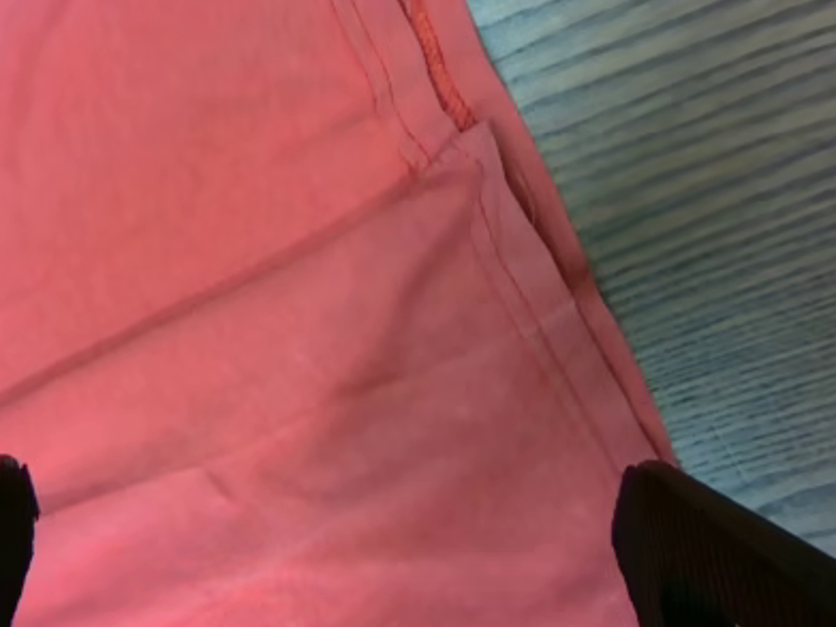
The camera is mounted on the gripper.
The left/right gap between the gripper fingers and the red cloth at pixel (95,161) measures 82 millimetres to the left.
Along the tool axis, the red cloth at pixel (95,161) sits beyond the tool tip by 163 millimetres.
